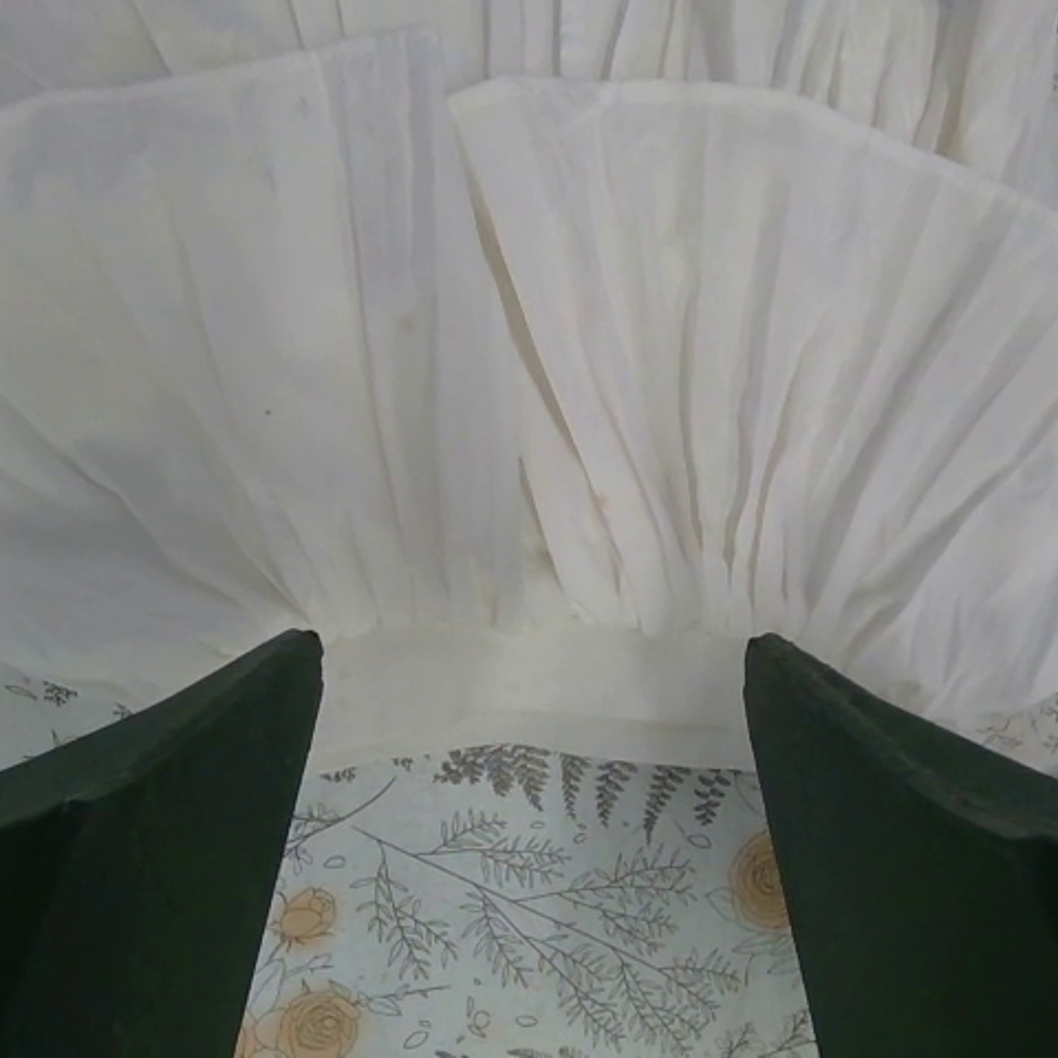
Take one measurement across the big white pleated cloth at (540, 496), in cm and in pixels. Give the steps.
Actual span ≈ 21.3 cm
Edge pixels: (538, 79), (542, 743)
Span in the image = √((542 − 538)² + (743 − 79)²) = 664 px
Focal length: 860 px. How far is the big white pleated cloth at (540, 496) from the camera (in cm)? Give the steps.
Distance = focal length × actual span ÷ span in the image = 860 × 21.3 ÷ 664 = 27.6 cm
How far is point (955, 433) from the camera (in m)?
0.30
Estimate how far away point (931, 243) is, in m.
0.30
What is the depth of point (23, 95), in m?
0.26
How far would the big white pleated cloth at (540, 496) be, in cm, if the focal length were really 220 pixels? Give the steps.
Distance = focal length × actual span ÷ span in the image = 220 × 21.3 ÷ 664 = 7.1 cm
